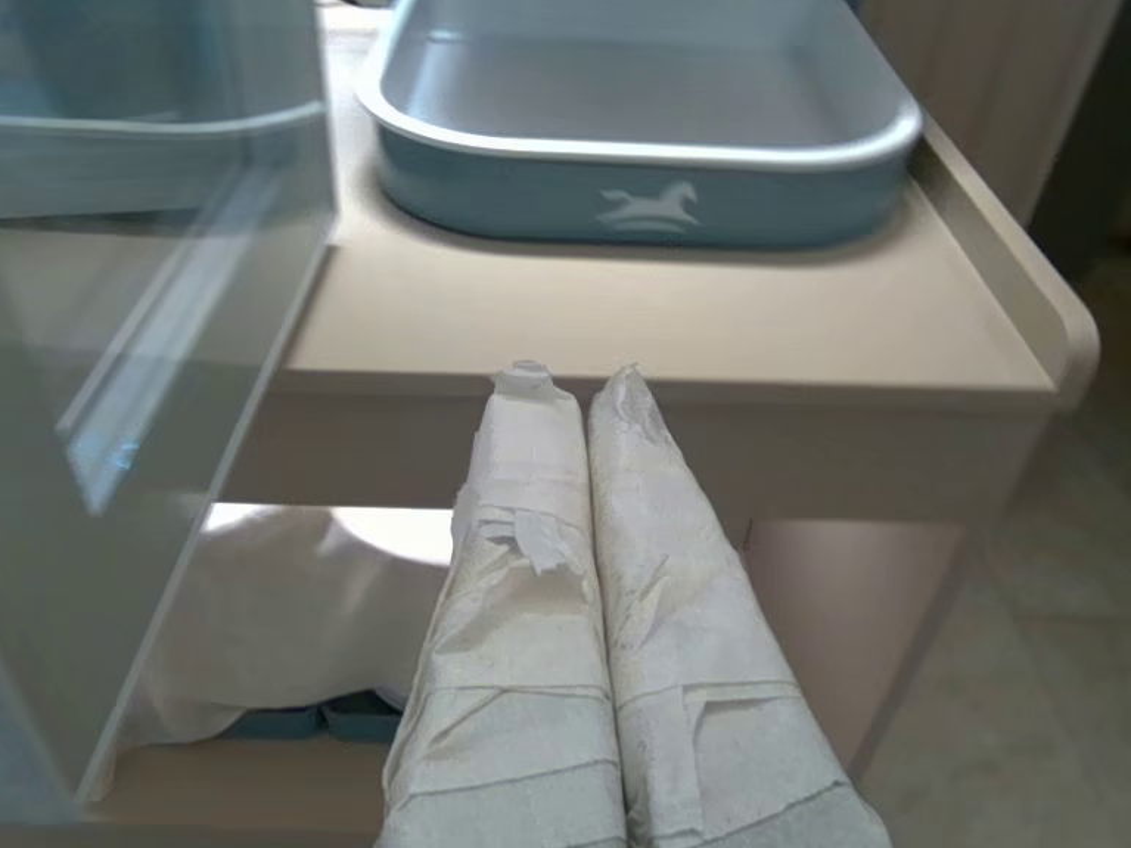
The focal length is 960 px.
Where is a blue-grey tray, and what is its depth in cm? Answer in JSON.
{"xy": [643, 98], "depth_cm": 72.9}
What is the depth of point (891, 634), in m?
0.644
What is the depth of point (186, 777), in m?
0.841
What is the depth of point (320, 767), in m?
0.854
